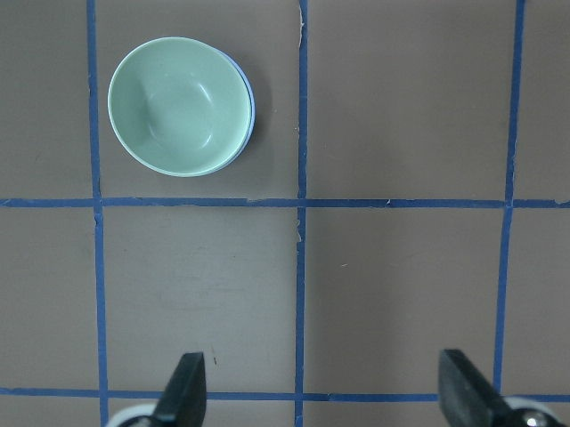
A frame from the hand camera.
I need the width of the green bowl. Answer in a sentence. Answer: To fit around the green bowl, the fingers should spread 0.143 meters.
